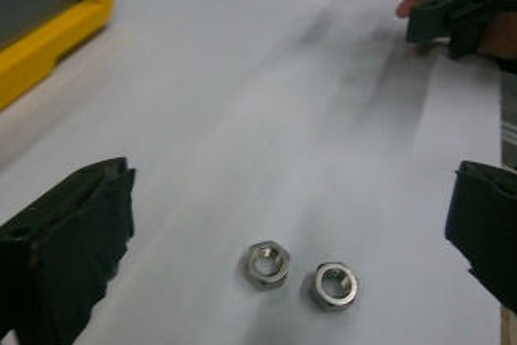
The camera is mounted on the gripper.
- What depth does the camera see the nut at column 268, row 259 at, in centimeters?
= 17.6
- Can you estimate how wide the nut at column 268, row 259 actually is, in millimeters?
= 21
